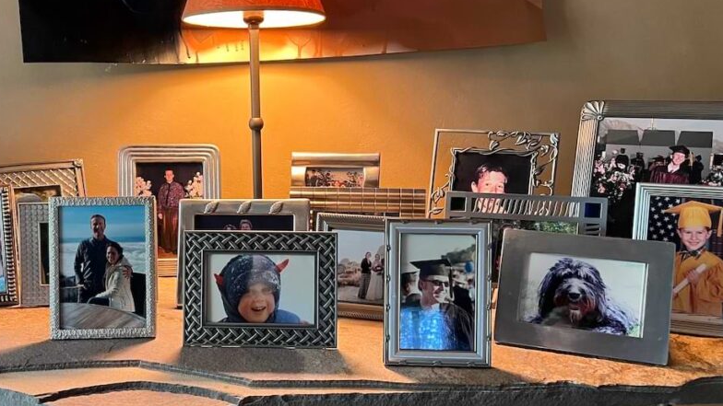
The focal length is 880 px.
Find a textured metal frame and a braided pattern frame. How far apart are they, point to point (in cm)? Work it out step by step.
Textured metal frame: pixel (585, 338), depth ~ 127.4 cm
Braided pattern frame: pixel (251, 332), depth ~ 130.0 cm
Difference in the image plane ~ 48.5 cm
Depth difference = 130.0 - 127.4 = 2.6 cm
Distance = sqrt(difference in the image plane**2 + depth difference**2) = sqrt(48.5**2 + 2.6**2) = 48.6 cm
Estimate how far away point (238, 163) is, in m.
1.749
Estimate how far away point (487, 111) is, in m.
1.722
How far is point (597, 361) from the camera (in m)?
1.254
